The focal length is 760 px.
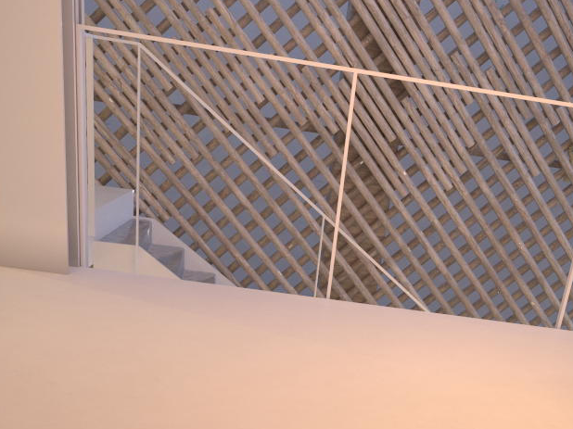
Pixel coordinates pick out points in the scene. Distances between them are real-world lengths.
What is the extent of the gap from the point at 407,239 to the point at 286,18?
197 cm

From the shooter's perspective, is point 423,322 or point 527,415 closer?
point 527,415

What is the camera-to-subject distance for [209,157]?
312 centimetres

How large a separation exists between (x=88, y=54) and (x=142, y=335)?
4.05 feet

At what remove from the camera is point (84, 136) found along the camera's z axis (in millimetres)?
1866

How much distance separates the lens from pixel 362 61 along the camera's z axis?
311 cm

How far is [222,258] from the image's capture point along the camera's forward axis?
15.8ft

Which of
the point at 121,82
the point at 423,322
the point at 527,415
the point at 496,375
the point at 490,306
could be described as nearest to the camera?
the point at 527,415

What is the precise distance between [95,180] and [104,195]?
249mm

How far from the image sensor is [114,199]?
9.31 feet

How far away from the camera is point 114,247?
8.51 feet

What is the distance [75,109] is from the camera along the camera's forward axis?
180cm

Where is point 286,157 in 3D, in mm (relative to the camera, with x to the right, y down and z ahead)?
(4, -195, 3139)

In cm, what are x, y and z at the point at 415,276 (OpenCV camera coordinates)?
(79, 36, 475)

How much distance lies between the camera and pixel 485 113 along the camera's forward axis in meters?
3.16

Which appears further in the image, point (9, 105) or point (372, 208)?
point (372, 208)

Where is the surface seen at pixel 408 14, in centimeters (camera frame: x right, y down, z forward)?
(45, -68, 309)

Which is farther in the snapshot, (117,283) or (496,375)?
(117,283)

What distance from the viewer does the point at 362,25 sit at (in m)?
3.17

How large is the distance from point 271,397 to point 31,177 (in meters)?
0.82

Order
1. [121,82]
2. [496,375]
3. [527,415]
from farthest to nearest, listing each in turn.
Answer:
[121,82] → [496,375] → [527,415]

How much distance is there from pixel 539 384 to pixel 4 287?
41.9 inches

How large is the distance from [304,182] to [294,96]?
0.30 m
